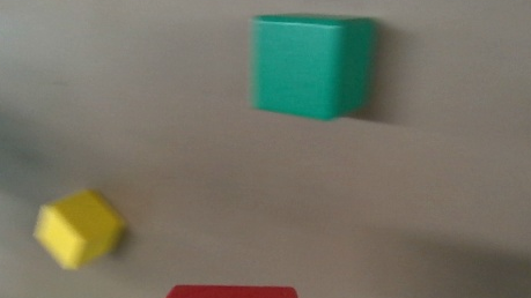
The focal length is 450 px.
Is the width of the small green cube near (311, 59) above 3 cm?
Yes

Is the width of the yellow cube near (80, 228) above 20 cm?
No

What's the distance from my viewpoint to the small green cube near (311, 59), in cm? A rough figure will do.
22 cm

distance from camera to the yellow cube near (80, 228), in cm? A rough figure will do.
40 cm

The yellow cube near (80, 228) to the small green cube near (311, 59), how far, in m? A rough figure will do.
0.27 m

